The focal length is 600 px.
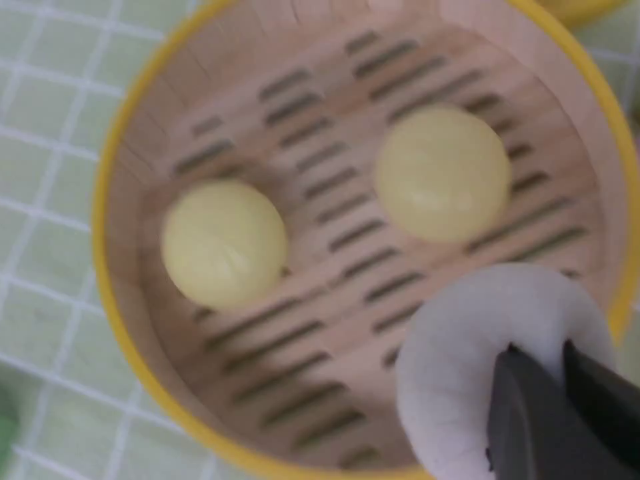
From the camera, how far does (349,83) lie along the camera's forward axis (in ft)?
1.04

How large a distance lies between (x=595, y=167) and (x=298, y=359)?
158mm

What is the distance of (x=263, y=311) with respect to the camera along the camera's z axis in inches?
11.45

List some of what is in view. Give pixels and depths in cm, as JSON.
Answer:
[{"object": "off-white bun", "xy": [482, 360], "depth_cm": 11.2}]

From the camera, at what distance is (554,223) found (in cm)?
27.0

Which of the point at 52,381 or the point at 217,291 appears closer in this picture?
the point at 217,291

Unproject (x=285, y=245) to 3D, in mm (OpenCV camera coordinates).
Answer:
(-16, 2, 278)

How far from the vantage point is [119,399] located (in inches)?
13.11

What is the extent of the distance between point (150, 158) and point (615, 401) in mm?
272

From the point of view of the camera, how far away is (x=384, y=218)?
0.29 m

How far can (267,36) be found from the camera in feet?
1.07

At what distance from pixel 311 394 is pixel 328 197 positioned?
0.314 ft

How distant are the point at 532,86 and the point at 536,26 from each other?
0.088 feet

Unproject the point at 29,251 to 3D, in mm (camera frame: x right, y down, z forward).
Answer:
(-182, 7, 374)

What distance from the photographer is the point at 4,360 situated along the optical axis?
0.36 m

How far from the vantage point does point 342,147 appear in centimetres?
30.7
